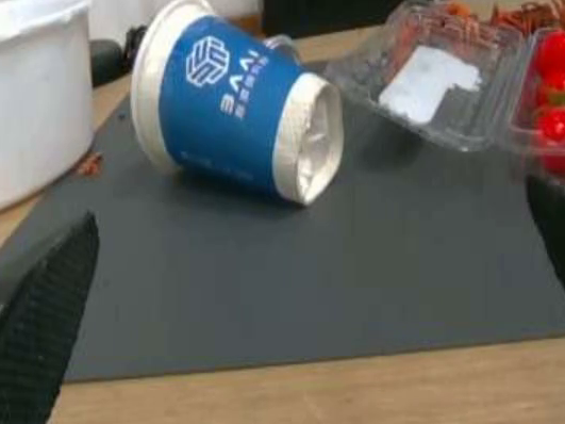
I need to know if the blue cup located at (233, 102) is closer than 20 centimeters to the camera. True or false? False
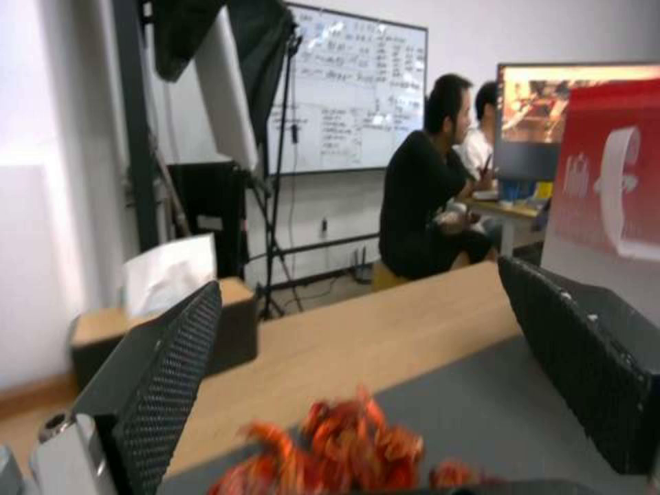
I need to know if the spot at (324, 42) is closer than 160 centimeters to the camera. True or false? False
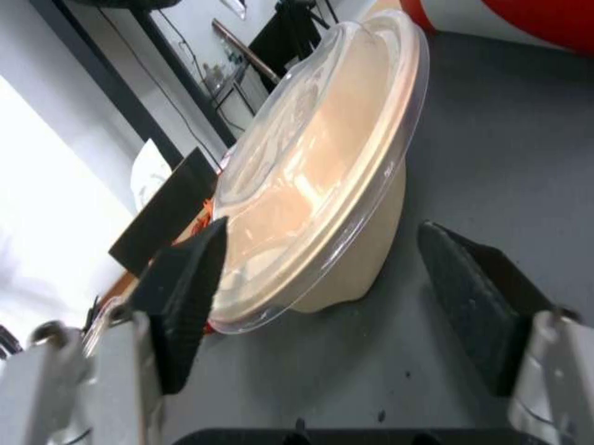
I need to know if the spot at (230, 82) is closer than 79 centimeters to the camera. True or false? False
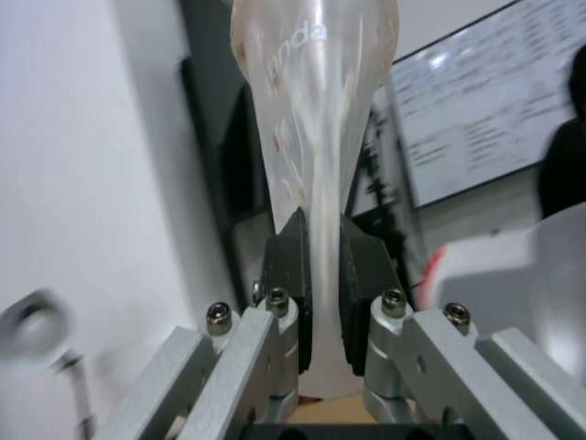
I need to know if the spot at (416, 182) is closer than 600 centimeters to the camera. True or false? True
